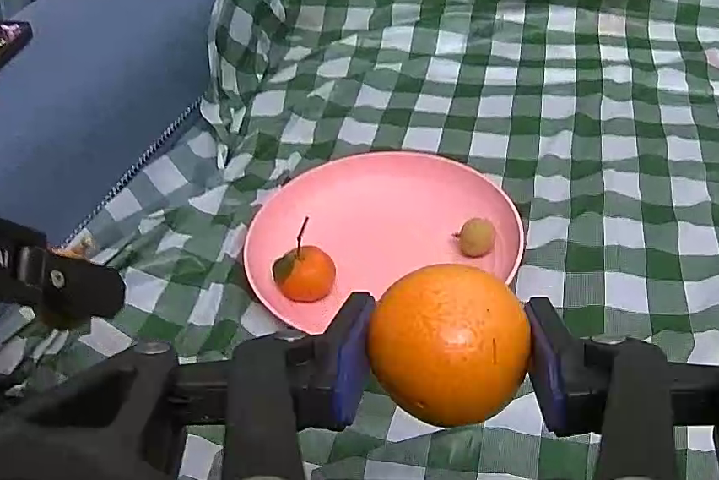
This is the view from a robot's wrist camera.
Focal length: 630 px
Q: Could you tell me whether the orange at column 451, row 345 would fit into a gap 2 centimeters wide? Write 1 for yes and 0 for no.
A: 0
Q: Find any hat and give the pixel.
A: no hat in view
